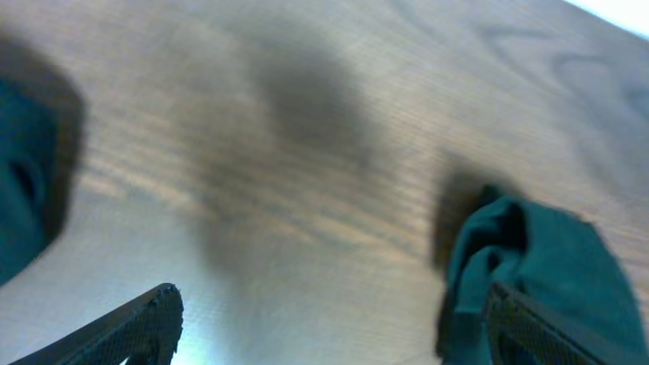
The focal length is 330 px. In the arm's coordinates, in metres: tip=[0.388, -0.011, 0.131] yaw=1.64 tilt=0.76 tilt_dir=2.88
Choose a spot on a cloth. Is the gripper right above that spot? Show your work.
Cloth: at (27, 127)
Where the gripper would land: (264, 281)
Offset right in the image ~ -0.131 m
Offset up in the image ~ 0.077 m
Image right, in the arm's axes = (cos(yaw), sin(yaw)) = (cos(1.64), sin(1.64)) = (-0.069, 0.998)
Image up, in the arm's axes = (-sin(yaw), cos(yaw)) = (-0.998, -0.069)
Move = offset right * image right + offset up * image up = -0.131 * (-0.069, 0.998) + 0.077 * (-0.998, -0.069) = (-0.068, -0.136) m
Goal = tip + move = (0.388, -0.011) + (-0.068, -0.136) = (0.320, -0.147) m
Distance to move = sqrt((-0.068)**2 + (-0.136)**2) = 0.152 m
Lined up (within 0.02 m)? 0.152 >= 0.02, so no
